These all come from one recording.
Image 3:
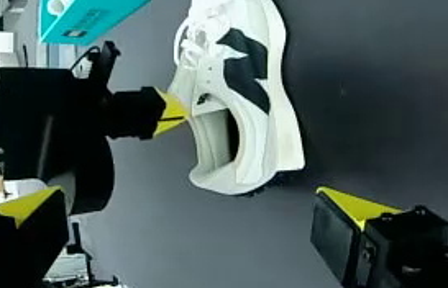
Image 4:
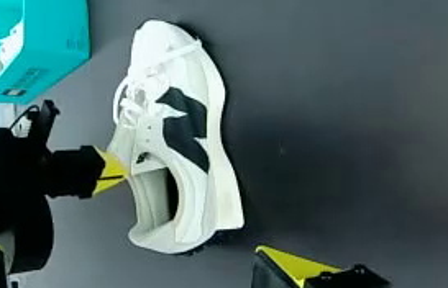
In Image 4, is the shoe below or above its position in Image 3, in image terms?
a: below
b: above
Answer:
a
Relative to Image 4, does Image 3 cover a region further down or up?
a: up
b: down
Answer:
b
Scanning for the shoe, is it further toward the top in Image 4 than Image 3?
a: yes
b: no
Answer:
b
